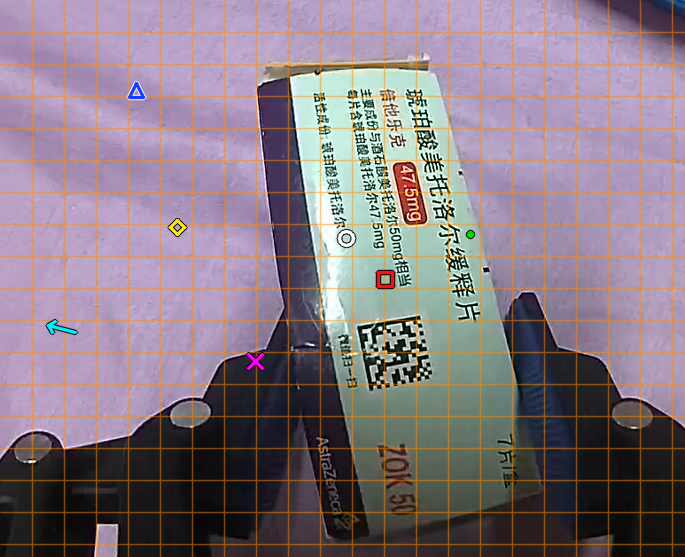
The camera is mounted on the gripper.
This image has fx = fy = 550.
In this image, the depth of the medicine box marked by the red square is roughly 106 mm.
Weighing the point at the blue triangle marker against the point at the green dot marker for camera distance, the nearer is the point at the green dot marker.
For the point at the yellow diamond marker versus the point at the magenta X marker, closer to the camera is the point at the magenta X marker.
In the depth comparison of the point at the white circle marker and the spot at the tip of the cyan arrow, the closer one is the point at the white circle marker.
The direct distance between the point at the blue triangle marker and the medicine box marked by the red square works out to 104 mm.
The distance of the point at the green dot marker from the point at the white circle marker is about 26 mm.
